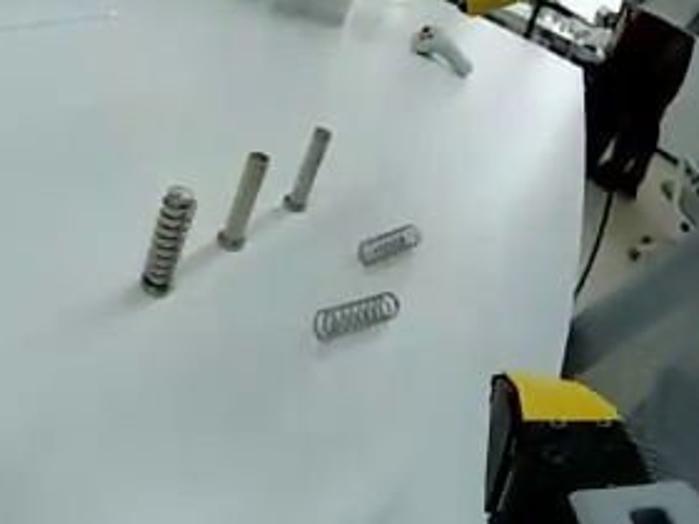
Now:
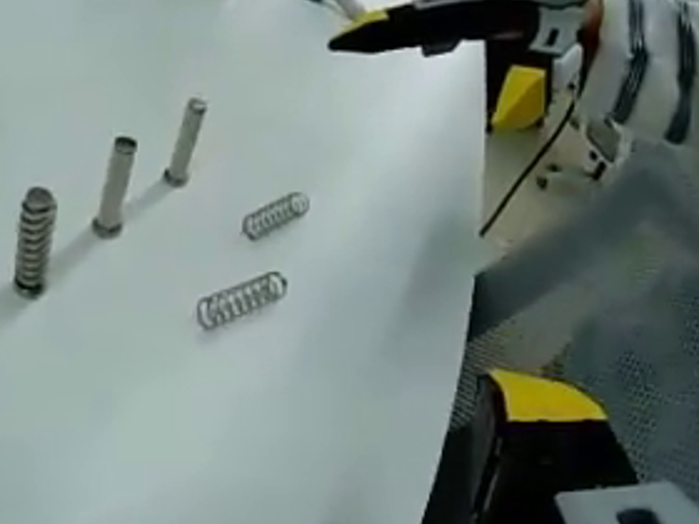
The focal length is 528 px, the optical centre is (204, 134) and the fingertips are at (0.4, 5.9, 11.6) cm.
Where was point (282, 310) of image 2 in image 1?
[393, 329]
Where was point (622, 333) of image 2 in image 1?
out of view
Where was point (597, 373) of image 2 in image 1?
[678, 414]
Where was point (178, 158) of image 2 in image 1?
[300, 184]
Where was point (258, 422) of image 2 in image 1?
[364, 432]
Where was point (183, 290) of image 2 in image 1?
[299, 305]
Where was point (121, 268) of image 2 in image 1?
[240, 279]
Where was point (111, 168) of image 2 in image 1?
[242, 181]
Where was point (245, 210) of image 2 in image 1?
[362, 237]
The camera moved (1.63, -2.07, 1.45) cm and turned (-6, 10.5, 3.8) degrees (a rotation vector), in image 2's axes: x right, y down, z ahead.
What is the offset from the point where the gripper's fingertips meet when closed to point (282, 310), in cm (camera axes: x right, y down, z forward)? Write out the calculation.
Same point in image 1: (393, 329)
Lens distortion: too large to triangulate
Depth by eye: about 27.0 cm
Right of the camera: about 4.2 cm
Down from the camera: about 9.4 cm
Offset = (right, down, depth) - fingertips = (4.2, 9.4, 27.0) - (0.4, 5.9, 11.6) = (3.8, 3.5, 15.4) cm
Between the fingers? no
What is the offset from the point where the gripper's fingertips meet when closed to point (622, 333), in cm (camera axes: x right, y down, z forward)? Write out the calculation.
Same point in image 1: out of view, so can't triangulate
Depth by eye: about 21.7 cm
Right of the camera: about 24.2 cm
Down from the camera: about 11.5 cm
Offset = (right, down, depth) - fingertips = (24.2, 11.5, 21.7) - (0.4, 5.9, 11.6) = (23.8, 5.6, 10.1) cm
Between the fingers? no
